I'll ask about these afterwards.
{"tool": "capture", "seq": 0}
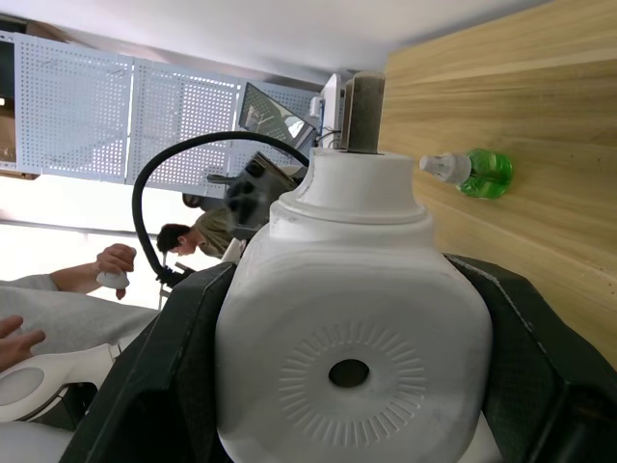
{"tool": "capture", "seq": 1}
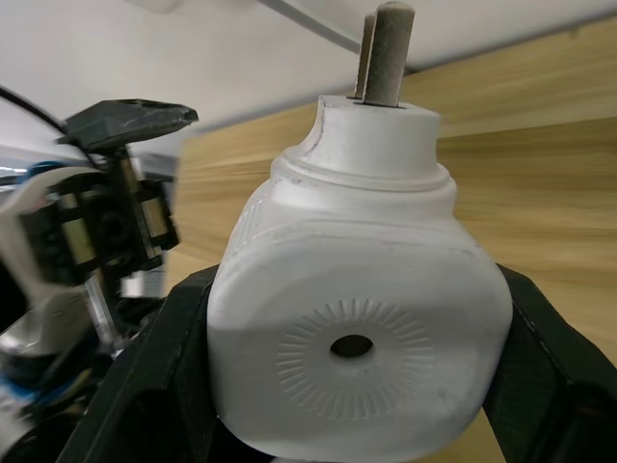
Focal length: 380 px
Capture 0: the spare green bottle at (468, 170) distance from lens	14.2 in.
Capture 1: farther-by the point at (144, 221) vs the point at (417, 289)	4.0 in.
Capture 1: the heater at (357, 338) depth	2.8 in.
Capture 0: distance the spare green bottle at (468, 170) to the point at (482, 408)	12.6 in.
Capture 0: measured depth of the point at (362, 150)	3.2 in.
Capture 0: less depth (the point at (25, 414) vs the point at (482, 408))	The point at (482, 408).
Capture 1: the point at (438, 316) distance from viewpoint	2.6 in.
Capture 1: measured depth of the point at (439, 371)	2.8 in.
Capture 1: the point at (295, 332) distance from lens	2.6 in.
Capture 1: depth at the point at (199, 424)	2.7 in.
